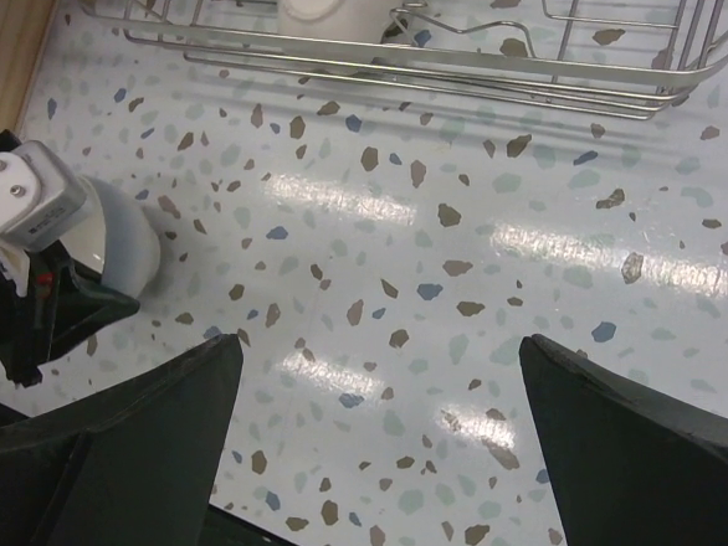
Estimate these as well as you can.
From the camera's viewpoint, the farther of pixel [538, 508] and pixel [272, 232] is pixel [272, 232].
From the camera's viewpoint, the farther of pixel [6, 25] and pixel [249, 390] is pixel [6, 25].
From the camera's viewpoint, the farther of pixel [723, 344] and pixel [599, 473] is pixel [723, 344].
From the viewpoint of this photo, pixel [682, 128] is 30.8 cm away.
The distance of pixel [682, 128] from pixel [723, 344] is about 14.0 cm.
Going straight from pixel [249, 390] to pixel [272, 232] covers 13.1 cm.
